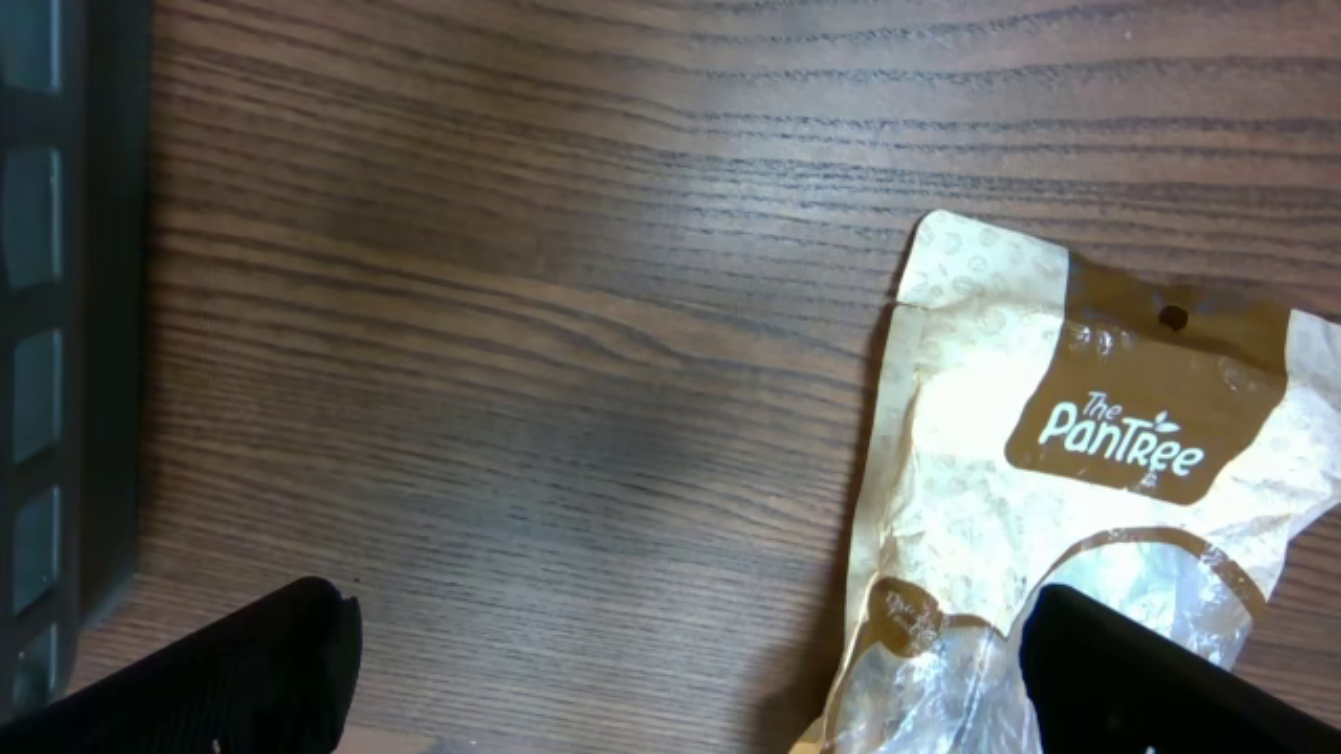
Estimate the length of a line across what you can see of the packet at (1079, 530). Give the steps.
Real size ≈ 13.3 cm
Endpoints: (863, 481), (1280, 576)
Size in pixels = √((1280 − 863)² + (576 − 481)²) = 428 px
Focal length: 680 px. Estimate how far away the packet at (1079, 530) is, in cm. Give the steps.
Depth = focal length × real size ÷ size in pixels = 680 × 13.3 ÷ 428 = 21.1 cm
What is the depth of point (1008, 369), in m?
0.18
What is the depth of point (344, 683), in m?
0.10
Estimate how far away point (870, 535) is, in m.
0.21
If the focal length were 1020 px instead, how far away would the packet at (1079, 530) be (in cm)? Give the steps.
Depth = focal length × real size ÷ size in pixels = 1020 × 13.3 ÷ 428 = 31.7 cm
